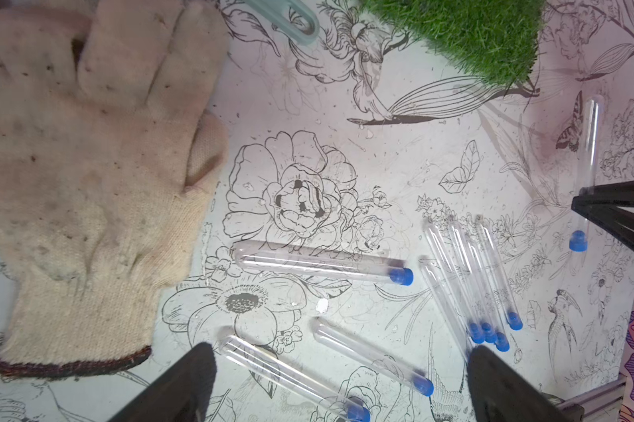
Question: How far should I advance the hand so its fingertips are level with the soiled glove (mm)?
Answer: Approximately 75 mm.

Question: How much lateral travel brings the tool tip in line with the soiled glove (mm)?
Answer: 139 mm left.

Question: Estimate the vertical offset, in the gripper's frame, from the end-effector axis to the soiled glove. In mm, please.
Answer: 39 mm up.

